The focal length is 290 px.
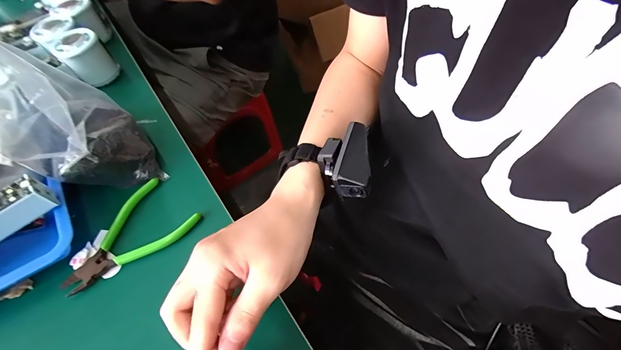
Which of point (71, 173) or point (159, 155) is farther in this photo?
point (159, 155)

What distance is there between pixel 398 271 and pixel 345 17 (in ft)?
3.681

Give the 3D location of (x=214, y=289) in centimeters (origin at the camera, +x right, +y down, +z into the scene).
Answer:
(-6.3, 7.5, 19.3)

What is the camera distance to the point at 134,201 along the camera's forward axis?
311 millimetres

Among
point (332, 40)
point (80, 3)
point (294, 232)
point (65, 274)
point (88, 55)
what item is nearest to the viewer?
point (294, 232)

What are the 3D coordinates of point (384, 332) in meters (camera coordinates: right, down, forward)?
(0.077, 0.165, 0.309)

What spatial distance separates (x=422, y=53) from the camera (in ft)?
0.797

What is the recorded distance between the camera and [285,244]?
0.212 metres

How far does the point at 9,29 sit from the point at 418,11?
1.991ft

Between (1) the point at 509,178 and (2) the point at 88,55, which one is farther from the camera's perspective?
(2) the point at 88,55

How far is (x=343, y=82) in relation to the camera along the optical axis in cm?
33.3

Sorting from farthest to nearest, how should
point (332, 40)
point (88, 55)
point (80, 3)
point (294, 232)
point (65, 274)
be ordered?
point (332, 40), point (80, 3), point (88, 55), point (65, 274), point (294, 232)

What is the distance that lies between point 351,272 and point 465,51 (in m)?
0.234

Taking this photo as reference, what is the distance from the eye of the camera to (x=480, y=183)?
26.2 cm

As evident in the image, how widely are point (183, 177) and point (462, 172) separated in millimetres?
298

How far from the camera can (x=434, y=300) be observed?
0.944ft

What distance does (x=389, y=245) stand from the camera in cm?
30.8

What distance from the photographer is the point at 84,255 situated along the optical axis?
0.279 meters

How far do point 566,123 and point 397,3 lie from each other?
15.7 cm

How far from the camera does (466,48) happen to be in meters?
0.212

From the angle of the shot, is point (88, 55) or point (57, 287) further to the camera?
point (88, 55)

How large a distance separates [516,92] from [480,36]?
4.7cm

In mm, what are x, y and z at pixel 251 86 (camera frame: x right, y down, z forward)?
(-150, -226, 754)
